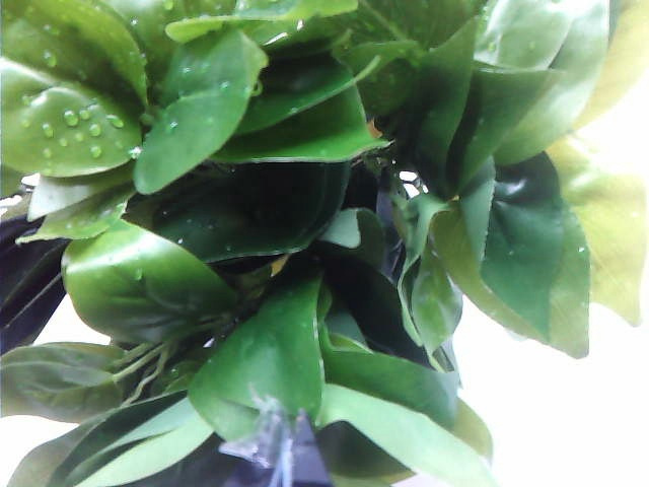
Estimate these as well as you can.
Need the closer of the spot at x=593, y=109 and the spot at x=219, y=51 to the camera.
the spot at x=219, y=51
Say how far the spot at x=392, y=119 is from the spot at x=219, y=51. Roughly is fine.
69mm
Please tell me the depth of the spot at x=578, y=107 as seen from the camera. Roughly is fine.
135mm
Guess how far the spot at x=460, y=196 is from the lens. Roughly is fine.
144mm
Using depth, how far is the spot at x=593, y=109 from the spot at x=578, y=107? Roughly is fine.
23mm
